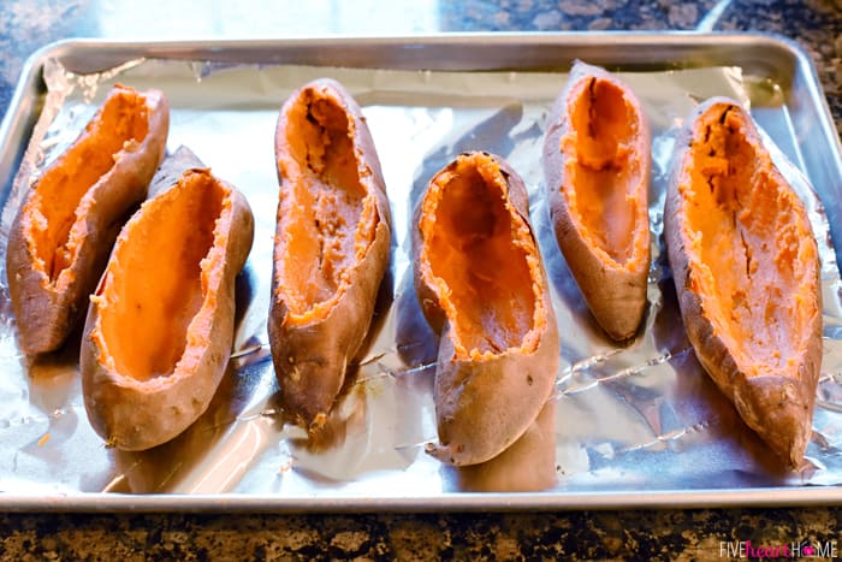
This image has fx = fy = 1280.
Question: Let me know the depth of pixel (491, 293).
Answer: ~62.8 centimetres.

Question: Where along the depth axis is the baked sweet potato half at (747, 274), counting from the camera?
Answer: ~62.4 centimetres.

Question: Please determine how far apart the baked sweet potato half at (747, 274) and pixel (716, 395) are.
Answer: ~6.6 centimetres.

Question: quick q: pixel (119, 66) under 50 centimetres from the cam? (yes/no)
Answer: No.

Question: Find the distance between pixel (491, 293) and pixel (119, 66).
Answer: ~29.3 centimetres.

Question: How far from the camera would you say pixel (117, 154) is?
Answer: ~66.9 centimetres.

